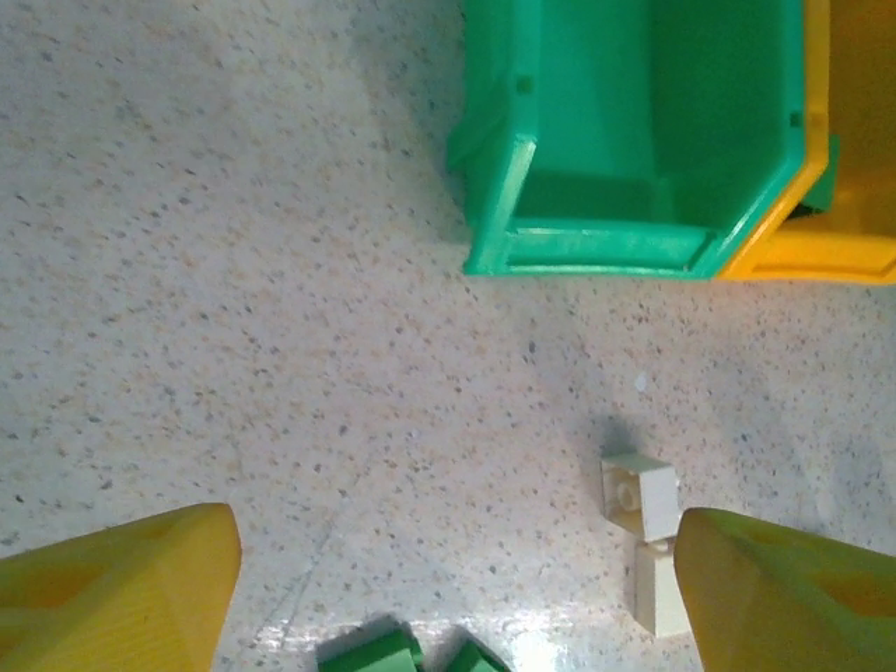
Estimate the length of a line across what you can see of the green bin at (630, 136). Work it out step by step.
Real size ≈ 13.8 cm
Edges: (450, 139), (804, 139)
Size in the image = 804 − 450 = 354 px
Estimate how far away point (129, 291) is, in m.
0.210
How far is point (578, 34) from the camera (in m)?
0.262
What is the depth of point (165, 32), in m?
0.214
